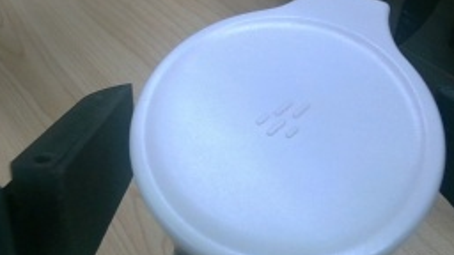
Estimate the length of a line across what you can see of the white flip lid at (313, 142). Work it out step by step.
Actual size ≈ 6.2 cm
Opposite edges: (158, 219), (427, 87)
Apparent size = √((427 - 158)² + (219 - 87)²) = 300 px
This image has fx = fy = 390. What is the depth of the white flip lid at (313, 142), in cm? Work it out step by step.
Depth = focal length · actual size / apparent size = 390 · 6.2 / 300 = 8.1 cm
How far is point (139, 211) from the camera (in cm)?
21.5
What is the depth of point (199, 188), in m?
0.071
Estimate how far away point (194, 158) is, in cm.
7.5
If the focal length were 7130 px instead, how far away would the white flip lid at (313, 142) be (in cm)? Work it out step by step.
Depth = focal length · actual size / apparent size = 7130 · 6.2 / 300 = 147.4 cm
